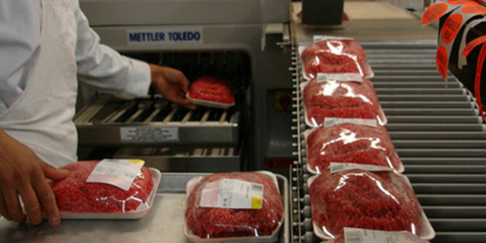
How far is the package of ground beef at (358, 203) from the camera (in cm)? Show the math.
Opposite edges: (310, 204), (417, 200)
True span: about 23.0 cm
Apparent span = sqrt((417 - 310)^2 + (204 - 200)^2) = 107 px
Focal length: about 430 px
Depth = focal length * true span / apparent span = 430 * 23.0 / 107 = 92.4 cm
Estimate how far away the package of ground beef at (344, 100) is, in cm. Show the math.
Opposite edges: (303, 103), (378, 101)
True span: about 23.5 cm
Apparent span = sqrt((378 - 303)^2 + (103 - 101)^2) = 75 px
Depth = focal length * true span / apparent span = 430 * 23.5 / 75 = 134.7 cm
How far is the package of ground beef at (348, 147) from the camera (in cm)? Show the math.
Opposite edges: (306, 148), (395, 147)
True span: about 23.5 cm
Apparent span = sqrt((395 - 306)^2 + (148 - 147)^2) = 89 px
Depth = focal length * true span / apparent span = 430 * 23.5 / 89 = 113.5 cm
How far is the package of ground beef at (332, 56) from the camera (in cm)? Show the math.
Opposite edges: (300, 60), (367, 59)
True span: about 23.9 cm
Apparent span = sqrt((367 - 300)^2 + (60 - 59)^2) = 67 px
Depth = focal length * true span / apparent span = 430 * 23.9 / 67 = 153.4 cm
